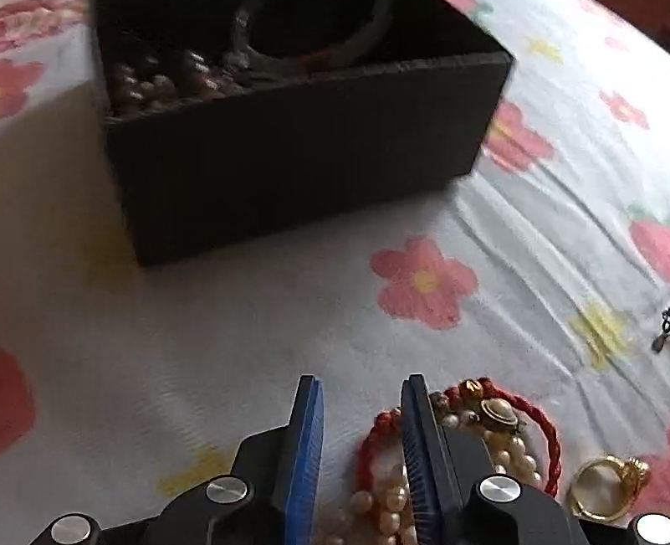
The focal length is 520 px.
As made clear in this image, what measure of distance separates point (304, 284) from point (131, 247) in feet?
0.191

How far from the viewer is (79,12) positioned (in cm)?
76.5

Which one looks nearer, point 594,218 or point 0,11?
point 594,218

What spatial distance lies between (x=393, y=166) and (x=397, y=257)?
3.0 cm

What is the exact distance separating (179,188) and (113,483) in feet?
0.261

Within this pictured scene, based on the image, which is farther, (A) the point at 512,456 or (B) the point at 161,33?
(B) the point at 161,33

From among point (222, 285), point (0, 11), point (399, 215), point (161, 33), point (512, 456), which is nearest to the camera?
point (512, 456)

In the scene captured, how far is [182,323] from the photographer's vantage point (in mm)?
146

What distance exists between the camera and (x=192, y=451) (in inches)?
4.86

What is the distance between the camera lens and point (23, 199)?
165 millimetres

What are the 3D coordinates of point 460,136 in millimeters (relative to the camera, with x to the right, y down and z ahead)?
(43, -47, 169)

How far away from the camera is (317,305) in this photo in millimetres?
155

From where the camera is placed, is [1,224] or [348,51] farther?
[348,51]

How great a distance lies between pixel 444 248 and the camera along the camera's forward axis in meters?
0.174

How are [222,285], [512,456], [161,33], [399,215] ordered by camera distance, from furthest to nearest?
1. [161,33]
2. [399,215]
3. [222,285]
4. [512,456]

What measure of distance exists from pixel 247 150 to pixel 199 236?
3.4 cm

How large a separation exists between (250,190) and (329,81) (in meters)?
0.040

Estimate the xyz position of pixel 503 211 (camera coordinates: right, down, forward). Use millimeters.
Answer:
(65, -23, 190)

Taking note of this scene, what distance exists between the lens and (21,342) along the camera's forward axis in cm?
13.3

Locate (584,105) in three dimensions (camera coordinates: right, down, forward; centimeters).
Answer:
(13.7, -9.3, 25.0)

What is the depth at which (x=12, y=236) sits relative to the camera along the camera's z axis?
15.5 centimetres

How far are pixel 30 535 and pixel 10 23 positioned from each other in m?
0.975

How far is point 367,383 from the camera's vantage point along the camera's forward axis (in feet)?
0.464
